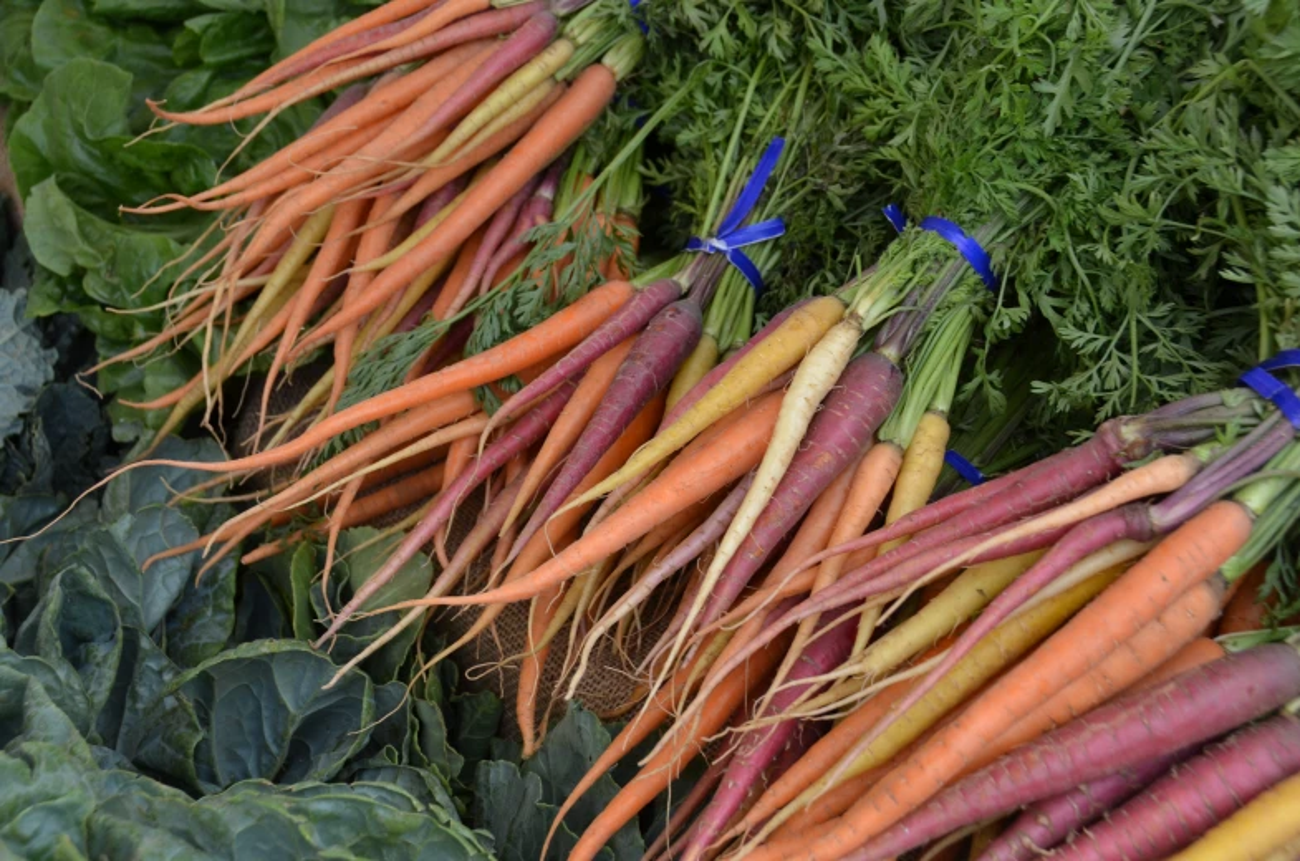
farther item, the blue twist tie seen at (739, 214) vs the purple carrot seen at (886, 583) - the blue twist tie
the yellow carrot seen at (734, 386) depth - 51.9 cm
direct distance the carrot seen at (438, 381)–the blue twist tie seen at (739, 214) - 14.2 cm
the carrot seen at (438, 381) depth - 55.6 cm
